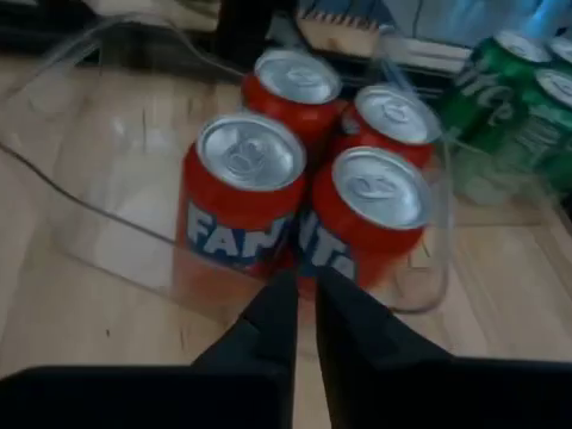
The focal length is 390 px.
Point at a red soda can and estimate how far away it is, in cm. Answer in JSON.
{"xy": [389, 120], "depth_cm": 23.0}
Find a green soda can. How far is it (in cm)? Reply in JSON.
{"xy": [547, 112], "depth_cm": 30.9}
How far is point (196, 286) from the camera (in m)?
0.267
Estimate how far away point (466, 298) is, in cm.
32.8
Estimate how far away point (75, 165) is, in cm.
32.1
